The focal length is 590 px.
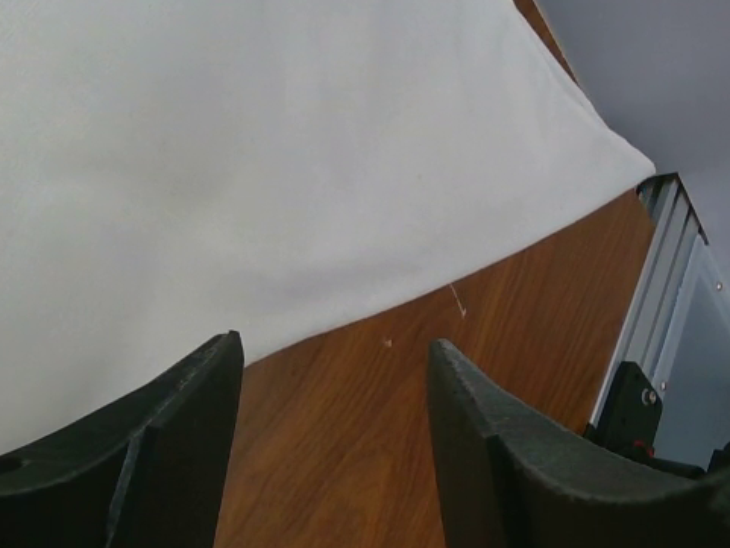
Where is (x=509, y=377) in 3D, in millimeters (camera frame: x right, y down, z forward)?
(94, 67, 390)

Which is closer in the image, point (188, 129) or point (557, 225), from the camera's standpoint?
point (188, 129)

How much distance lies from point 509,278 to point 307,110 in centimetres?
18.3

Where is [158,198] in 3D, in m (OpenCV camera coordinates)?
(-0.084, -0.031, 0.240)

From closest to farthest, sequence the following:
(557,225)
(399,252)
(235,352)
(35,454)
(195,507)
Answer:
1. (35,454)
2. (195,507)
3. (235,352)
4. (399,252)
5. (557,225)

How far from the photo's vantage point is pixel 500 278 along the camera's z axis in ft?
1.269

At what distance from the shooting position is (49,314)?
0.698 feet

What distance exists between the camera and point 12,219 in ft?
0.673

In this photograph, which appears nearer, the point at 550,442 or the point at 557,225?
the point at 550,442

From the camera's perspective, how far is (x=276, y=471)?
274 millimetres

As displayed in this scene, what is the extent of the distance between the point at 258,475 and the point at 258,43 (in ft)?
0.649

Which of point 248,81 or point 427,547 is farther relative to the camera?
point 427,547

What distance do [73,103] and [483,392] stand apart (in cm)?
19.3

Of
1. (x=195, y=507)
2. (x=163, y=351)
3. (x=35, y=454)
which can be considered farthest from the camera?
(x=163, y=351)

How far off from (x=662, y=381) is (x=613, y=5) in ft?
1.054

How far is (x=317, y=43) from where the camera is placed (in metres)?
0.294

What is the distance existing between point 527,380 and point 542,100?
19.8 centimetres

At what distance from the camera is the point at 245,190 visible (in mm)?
266

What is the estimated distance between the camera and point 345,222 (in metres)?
0.303

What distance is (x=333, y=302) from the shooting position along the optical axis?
0.297 meters

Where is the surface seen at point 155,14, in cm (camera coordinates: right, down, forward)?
(-8.7, -10.8, 24.0)

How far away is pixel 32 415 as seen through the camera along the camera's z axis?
0.209m

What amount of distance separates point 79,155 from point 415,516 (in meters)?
0.250
